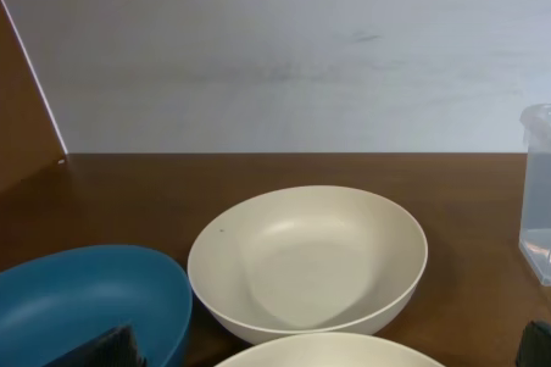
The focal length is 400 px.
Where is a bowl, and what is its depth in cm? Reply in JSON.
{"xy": [310, 256], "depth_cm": 39.8}
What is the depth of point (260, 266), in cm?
38.7
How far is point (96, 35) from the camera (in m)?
0.581
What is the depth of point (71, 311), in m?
0.337
